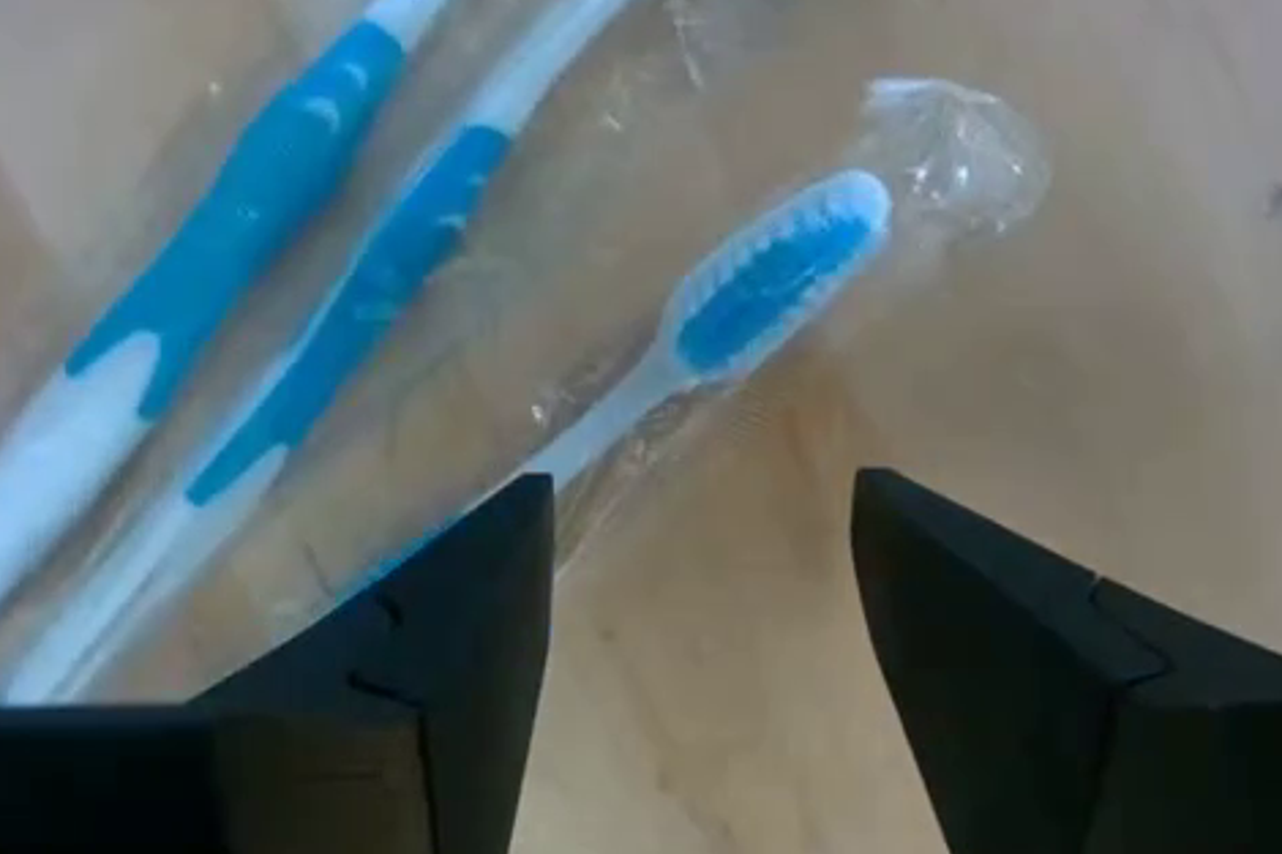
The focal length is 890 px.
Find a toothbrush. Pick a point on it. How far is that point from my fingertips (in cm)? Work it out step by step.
Where the fingertips would meet: at (722, 517), depth ~ 10.9 cm
Toothbrush: at (75, 437), depth ~ 12.0 cm
Forward = object depth - fingertip depth = 12.0 - 10.9 = 1.1 cm
Right of the fingertips ~ -8.7 cm
Down from the fingertips ~ -0.9 cm
Straight-line distance = sqrt(forward**2 + right**2 + down**2) = sqrt(1.1**2 + (-8.7)**2 + (-0.9)**2) = 8.8 cm
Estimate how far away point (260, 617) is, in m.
0.125
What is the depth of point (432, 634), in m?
0.066
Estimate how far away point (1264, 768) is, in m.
0.048
